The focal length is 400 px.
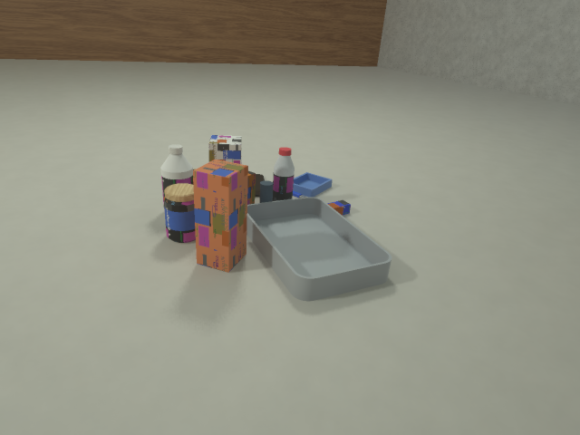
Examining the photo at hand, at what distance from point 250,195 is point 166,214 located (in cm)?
25.2

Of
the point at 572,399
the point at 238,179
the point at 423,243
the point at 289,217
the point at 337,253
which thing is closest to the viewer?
the point at 572,399

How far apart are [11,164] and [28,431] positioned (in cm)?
97.4

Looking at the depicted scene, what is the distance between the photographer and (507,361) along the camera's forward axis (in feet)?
1.935

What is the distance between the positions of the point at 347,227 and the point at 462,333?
321 millimetres

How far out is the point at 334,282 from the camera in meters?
0.691

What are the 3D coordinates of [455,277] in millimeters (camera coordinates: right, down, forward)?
(321, 117, 782)

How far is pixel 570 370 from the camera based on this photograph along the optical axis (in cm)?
58.2

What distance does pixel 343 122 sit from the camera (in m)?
1.969

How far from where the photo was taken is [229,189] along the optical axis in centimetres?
67.7

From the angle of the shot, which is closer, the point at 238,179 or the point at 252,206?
the point at 238,179

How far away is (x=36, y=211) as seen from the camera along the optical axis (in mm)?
915

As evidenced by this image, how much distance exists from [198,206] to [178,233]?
13.5cm

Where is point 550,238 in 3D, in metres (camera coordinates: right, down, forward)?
(0.623, 0.051, 0.965)

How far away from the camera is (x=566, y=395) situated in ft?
1.770

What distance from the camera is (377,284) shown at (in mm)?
741

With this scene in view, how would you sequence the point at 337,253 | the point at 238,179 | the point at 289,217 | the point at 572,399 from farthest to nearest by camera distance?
the point at 289,217, the point at 337,253, the point at 238,179, the point at 572,399

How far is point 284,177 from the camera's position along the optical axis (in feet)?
3.173

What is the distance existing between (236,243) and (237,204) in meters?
0.079

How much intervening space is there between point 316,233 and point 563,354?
0.491 metres

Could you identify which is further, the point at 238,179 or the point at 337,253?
the point at 337,253

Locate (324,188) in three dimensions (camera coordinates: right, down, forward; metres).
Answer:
(0.099, -0.081, 1.145)
